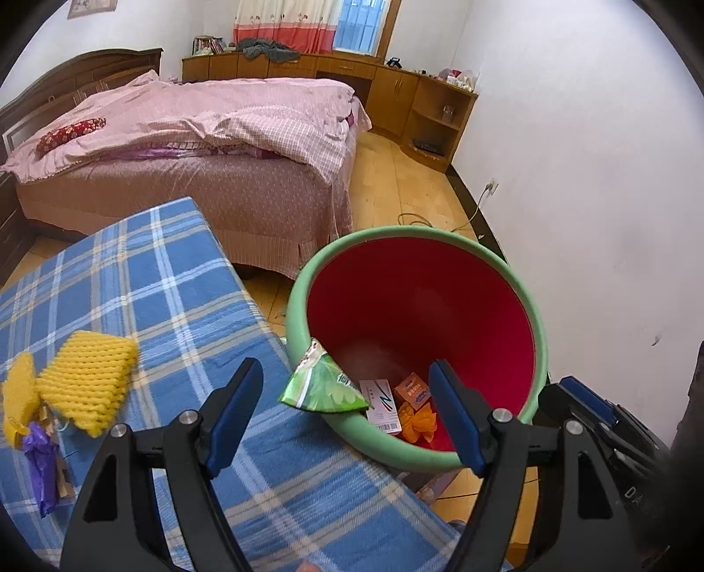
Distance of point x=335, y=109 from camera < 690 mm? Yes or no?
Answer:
No.
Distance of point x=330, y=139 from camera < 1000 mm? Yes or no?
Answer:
Yes.
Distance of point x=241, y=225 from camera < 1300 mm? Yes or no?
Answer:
Yes.
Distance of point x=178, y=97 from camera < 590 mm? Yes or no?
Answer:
No.
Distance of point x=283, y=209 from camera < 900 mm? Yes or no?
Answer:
Yes.
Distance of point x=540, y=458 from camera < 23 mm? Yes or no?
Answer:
No.
